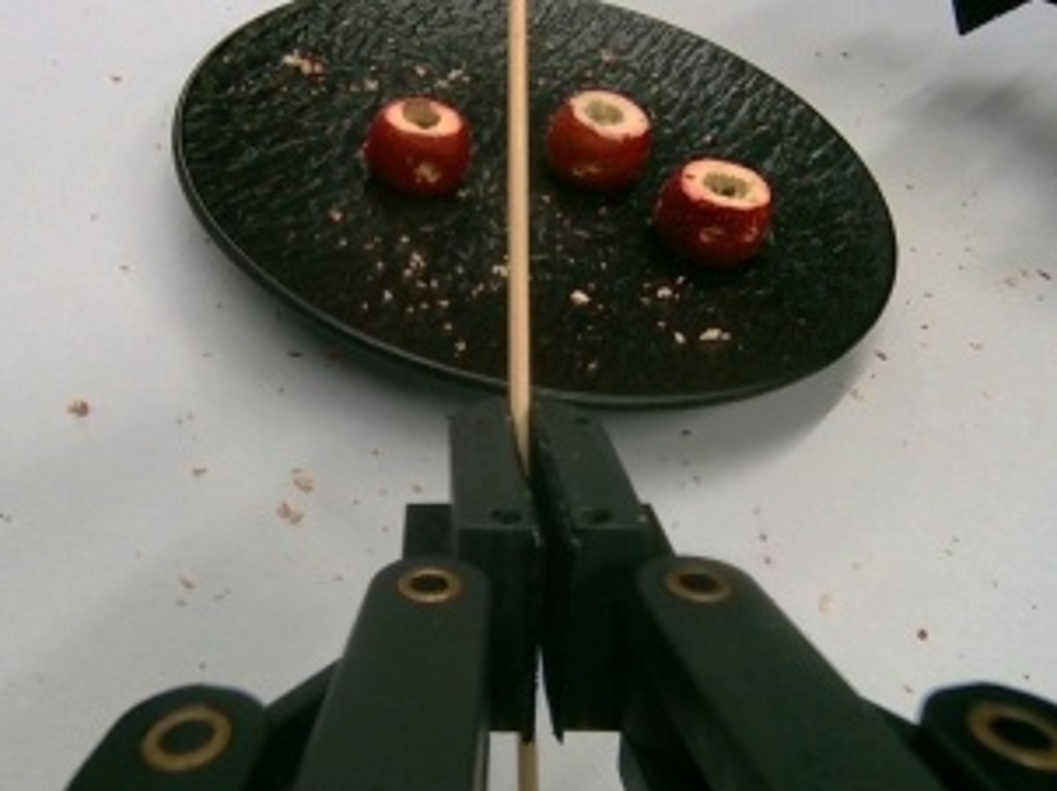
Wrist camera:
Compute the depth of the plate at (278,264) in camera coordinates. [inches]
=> 6.9
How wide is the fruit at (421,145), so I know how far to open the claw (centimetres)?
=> 2.9
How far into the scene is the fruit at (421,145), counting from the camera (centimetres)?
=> 20.9
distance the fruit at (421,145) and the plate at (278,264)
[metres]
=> 0.061
